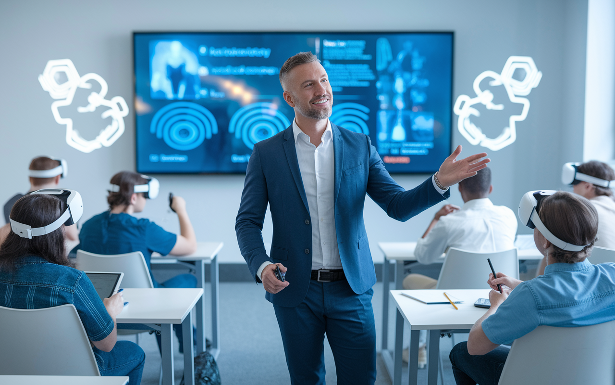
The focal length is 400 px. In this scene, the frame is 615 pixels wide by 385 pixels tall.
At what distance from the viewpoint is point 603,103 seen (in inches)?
151

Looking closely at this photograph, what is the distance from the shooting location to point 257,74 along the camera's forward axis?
4031 millimetres

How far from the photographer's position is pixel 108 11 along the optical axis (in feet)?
13.2

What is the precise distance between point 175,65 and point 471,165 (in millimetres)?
3457

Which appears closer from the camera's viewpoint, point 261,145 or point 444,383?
point 261,145

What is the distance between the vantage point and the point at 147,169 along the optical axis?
4.11 metres

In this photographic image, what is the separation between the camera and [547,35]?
4.07 m

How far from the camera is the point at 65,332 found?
1346mm

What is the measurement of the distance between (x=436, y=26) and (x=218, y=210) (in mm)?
2935

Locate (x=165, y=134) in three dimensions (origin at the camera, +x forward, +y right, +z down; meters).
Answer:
(4.07, -1.45, -0.59)

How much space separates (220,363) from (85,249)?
1.16 meters

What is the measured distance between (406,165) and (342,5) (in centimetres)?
173

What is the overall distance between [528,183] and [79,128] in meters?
4.73

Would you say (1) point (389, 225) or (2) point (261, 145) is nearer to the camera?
(2) point (261, 145)

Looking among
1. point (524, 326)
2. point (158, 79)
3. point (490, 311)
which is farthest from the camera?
point (158, 79)

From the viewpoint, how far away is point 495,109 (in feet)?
13.6

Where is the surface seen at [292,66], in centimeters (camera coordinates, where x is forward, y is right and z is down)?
(148, -5, -47)

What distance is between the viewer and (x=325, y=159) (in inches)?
59.5

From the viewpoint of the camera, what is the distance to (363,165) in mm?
1537

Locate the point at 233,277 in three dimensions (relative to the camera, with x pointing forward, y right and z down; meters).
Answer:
(4.39, -0.81, 0.93)

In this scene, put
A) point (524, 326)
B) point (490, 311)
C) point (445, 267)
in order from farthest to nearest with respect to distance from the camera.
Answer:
1. point (445, 267)
2. point (490, 311)
3. point (524, 326)

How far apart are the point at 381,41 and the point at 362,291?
3176mm

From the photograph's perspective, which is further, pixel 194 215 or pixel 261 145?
pixel 194 215
